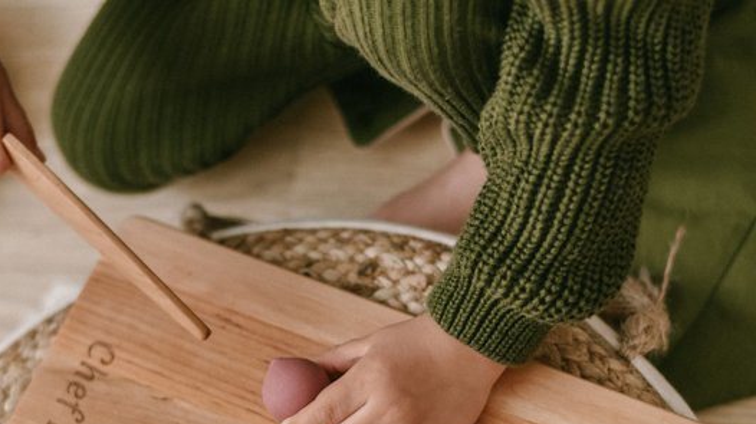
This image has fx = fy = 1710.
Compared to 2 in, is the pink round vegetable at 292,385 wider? No.
